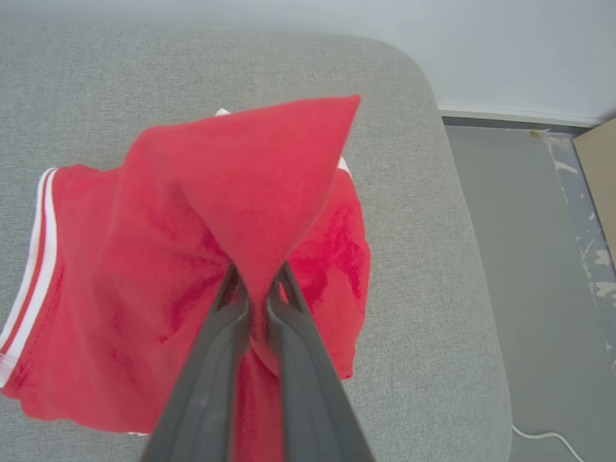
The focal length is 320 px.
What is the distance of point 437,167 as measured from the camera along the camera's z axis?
36.4 cm

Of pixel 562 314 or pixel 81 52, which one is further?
pixel 562 314

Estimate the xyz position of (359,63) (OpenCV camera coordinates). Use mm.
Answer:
(60, -196, 376)

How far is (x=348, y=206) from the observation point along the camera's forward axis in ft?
0.865

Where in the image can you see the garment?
[217, 212]

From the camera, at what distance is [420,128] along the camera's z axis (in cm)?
37.7

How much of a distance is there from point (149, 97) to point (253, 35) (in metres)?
0.140

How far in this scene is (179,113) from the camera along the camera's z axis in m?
0.264

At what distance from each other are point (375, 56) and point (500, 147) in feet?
2.076

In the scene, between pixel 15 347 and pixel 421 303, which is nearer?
pixel 15 347

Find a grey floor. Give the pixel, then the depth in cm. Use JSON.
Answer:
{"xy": [525, 269], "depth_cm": 77.0}

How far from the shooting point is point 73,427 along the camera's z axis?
0.186 meters

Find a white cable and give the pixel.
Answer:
(545,436)

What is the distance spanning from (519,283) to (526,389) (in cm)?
22.8

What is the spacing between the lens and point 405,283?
29.5cm

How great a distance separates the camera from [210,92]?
0.283m

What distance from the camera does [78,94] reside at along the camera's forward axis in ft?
0.788

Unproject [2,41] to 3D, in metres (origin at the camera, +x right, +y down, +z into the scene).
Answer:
(-0.269, -0.170, 0.236)

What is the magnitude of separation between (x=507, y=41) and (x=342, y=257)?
0.592 m

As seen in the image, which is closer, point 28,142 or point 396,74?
point 28,142
